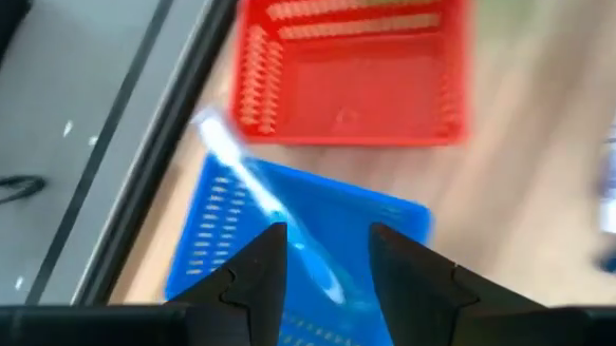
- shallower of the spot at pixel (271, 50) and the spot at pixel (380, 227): spot at pixel (380, 227)
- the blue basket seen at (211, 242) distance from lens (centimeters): 25.7
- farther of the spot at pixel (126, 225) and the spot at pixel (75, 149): spot at pixel (75, 149)
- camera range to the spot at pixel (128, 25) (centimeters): 151.9
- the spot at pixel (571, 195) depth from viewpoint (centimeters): 22.2
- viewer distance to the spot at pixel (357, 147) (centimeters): 26.6
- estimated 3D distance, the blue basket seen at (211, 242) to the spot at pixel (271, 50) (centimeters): 15.9
